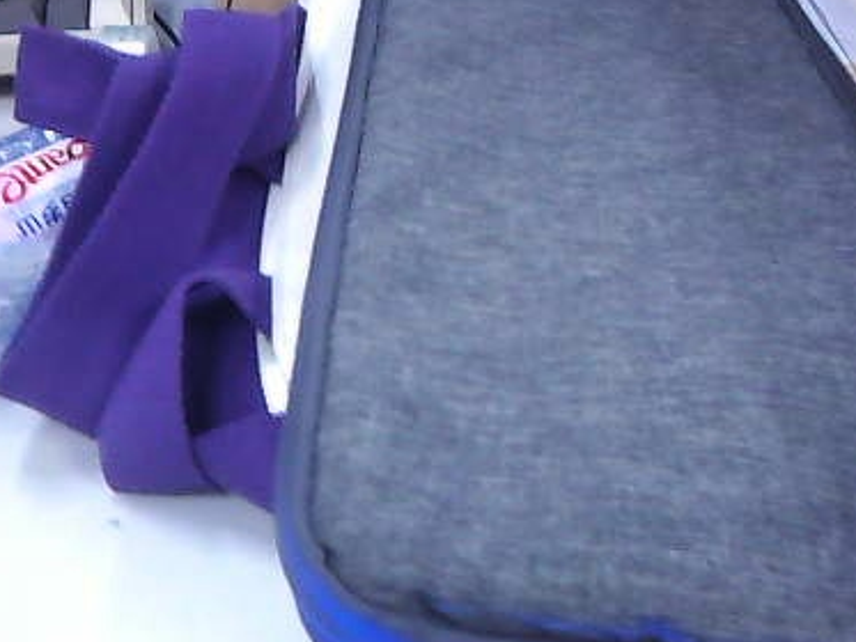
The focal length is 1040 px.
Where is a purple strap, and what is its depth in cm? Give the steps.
Position in the image: (166, 136)
Edge pixels: (130, 488), (156, 55)
Span in the image = √((156 − 130)² + (488 − 55)²) = 434 px
Real span ≈ 13.1 cm
Distance = focal length × real span / span in the image = 1040 × 13.1 / 434 = 31.4 cm
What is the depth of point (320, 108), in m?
0.349
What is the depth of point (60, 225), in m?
0.302
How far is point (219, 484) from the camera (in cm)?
27.8
